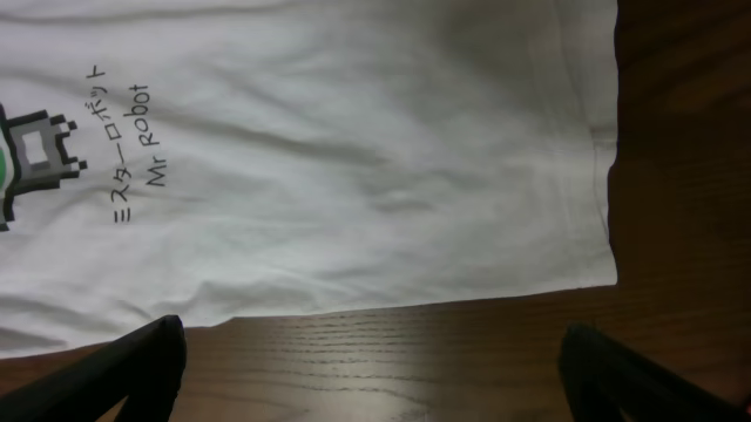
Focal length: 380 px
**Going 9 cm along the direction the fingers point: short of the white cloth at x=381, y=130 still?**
yes

